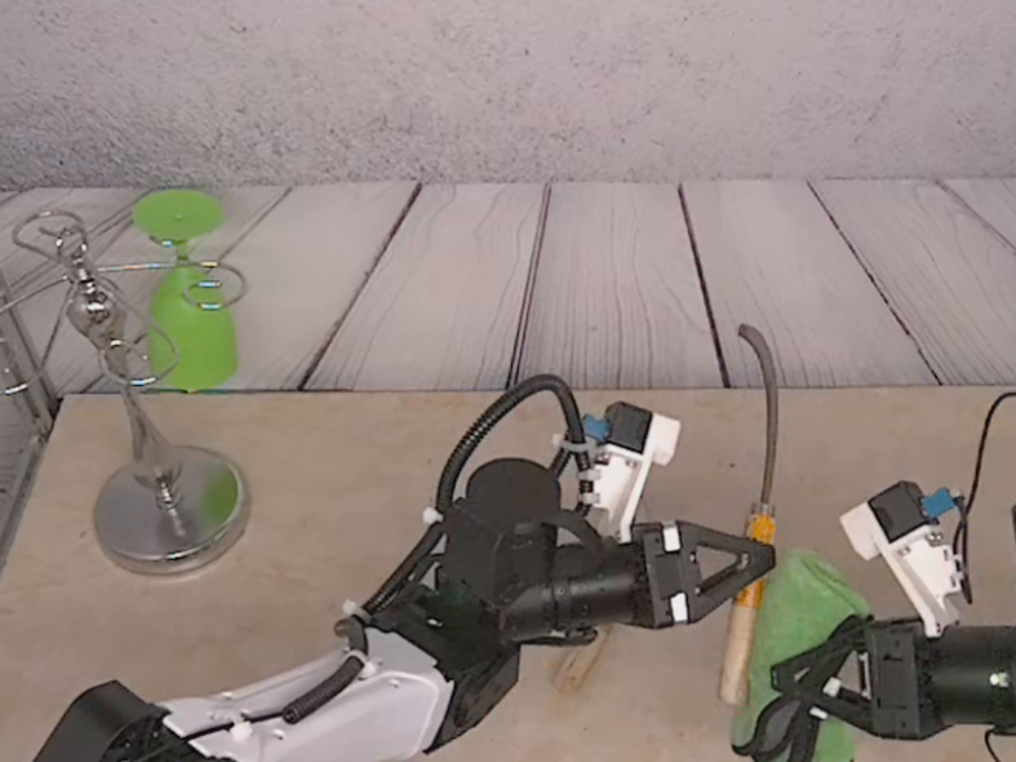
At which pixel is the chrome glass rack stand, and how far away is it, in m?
(179, 513), 1.135 m
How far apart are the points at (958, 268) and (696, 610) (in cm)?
60.8
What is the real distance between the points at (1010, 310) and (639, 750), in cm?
61.3
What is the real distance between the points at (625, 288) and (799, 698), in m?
0.571
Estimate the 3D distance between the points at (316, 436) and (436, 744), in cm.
59.9
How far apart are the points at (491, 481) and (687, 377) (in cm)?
62.0
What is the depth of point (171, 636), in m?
1.055
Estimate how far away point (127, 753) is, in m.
0.528
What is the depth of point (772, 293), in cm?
118.1
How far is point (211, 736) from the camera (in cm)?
52.0
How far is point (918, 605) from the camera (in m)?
0.670
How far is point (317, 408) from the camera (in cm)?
124.7
